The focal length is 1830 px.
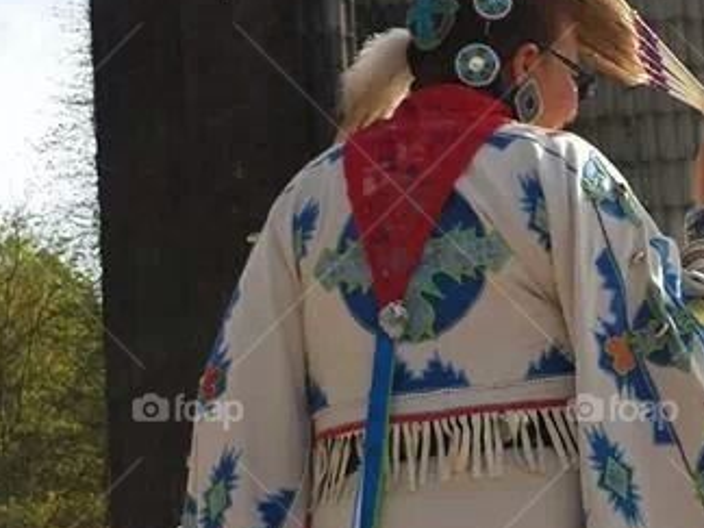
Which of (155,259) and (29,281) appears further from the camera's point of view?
(29,281)

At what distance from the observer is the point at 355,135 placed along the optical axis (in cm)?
291

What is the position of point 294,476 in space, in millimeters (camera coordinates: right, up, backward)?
(-86, -321, -2772)

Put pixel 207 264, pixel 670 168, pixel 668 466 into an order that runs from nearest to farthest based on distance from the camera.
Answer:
pixel 668 466 → pixel 670 168 → pixel 207 264

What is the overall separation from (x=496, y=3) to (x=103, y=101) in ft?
69.3

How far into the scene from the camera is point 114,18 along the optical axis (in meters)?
23.9

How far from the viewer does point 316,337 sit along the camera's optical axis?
9.20 ft

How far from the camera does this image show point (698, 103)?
10.2ft

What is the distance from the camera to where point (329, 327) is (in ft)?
9.13

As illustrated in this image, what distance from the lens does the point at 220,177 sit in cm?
2282

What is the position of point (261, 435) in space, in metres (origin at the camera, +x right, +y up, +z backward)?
(-0.13, -0.26, -2.77)

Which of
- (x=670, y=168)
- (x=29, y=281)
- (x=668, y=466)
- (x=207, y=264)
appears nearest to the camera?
(x=668, y=466)

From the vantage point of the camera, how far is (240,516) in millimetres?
2732

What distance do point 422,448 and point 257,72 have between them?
68.7 ft

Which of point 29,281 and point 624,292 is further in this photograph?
point 29,281

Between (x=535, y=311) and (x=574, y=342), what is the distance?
0.11 metres

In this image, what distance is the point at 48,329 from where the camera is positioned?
34879 mm

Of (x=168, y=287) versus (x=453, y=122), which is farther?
(x=168, y=287)

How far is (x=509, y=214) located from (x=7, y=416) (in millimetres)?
32168

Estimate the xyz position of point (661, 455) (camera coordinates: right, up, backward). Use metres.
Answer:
(0.43, -0.27, -2.53)

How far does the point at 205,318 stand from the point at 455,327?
65.5 feet

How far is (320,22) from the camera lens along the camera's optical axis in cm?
2407

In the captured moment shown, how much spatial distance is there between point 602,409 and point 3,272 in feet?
108
